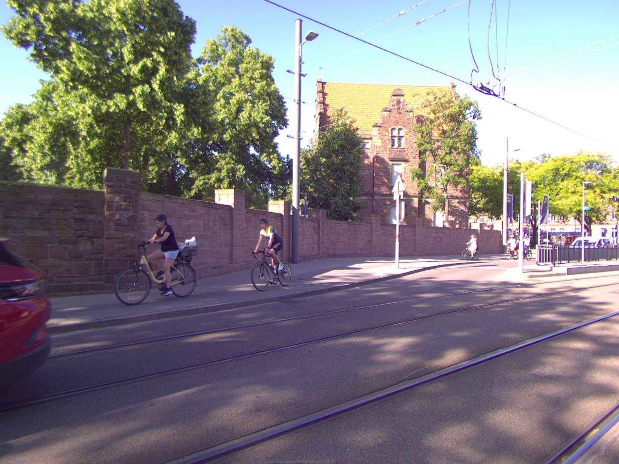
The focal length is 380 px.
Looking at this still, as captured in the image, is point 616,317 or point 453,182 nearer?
point 616,317

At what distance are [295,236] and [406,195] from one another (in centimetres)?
2964

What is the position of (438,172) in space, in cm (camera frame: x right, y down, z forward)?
(1322, -591, 3963)

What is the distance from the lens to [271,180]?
35.1m

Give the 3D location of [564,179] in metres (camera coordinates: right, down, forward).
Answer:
(32.51, -6.39, 49.52)

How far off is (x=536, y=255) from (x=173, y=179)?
31950 millimetres

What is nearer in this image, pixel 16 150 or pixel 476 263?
pixel 16 150

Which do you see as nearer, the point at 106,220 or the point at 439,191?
the point at 106,220

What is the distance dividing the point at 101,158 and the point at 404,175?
33.0m

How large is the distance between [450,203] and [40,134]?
1417 inches

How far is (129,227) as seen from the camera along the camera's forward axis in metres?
8.89

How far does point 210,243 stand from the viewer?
11859mm

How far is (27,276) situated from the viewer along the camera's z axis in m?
3.15

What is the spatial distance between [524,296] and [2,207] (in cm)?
1225

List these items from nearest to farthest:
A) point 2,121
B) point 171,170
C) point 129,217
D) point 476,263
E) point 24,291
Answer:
point 24,291 → point 129,217 → point 2,121 → point 476,263 → point 171,170

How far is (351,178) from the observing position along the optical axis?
26.6m

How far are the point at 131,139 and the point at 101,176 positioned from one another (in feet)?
41.0

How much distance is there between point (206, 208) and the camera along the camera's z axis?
1164 cm

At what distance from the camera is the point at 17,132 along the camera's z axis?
15.4 m

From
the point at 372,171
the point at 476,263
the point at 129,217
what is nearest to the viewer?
the point at 129,217

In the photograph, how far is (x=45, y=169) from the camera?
14.5 metres

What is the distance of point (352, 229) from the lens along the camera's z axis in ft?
76.6

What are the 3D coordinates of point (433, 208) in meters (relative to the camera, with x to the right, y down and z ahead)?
(13.68, -2.51, 42.31)
